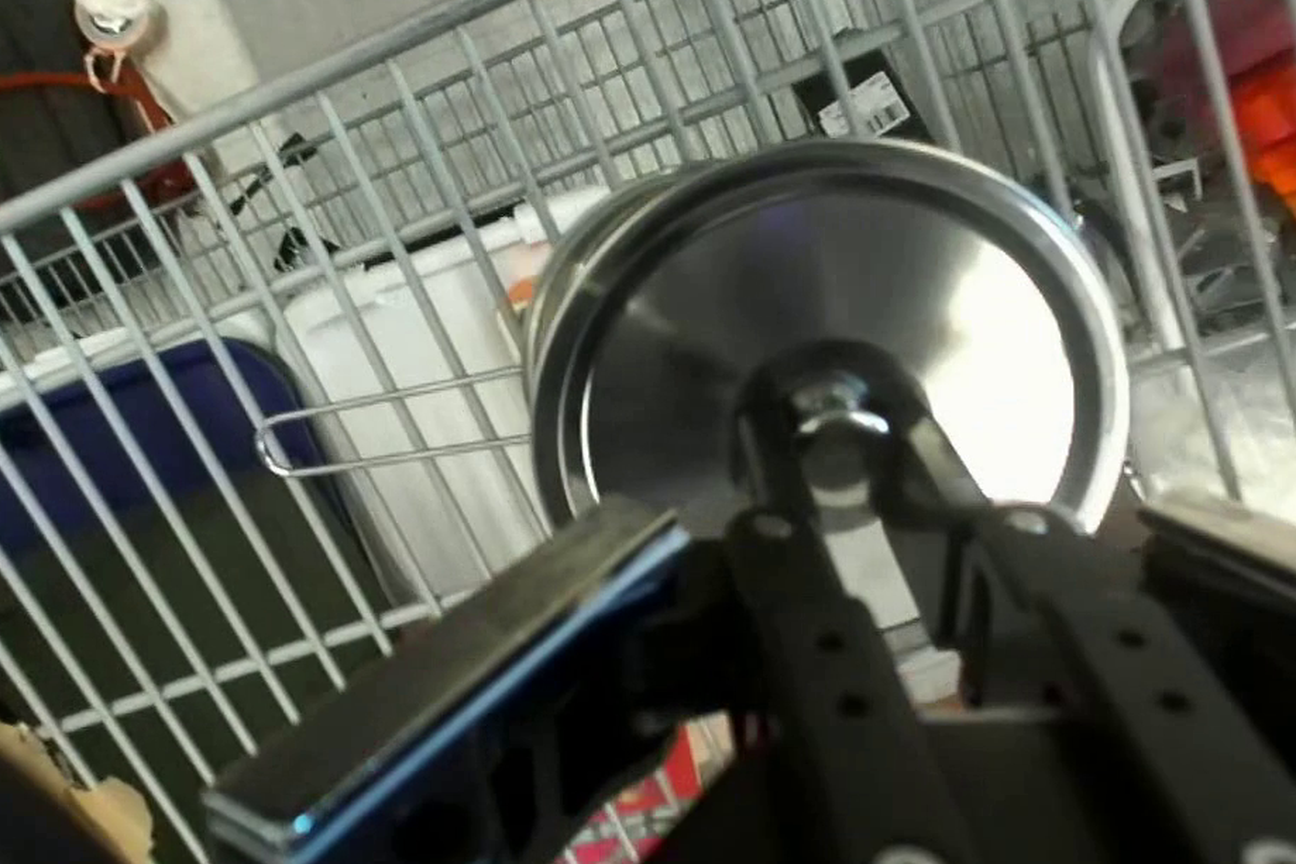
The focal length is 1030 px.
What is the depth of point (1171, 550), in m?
0.12
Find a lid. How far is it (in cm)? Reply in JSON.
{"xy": [839, 240], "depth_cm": 19.0}
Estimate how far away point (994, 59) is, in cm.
78.3
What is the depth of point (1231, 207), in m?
0.65
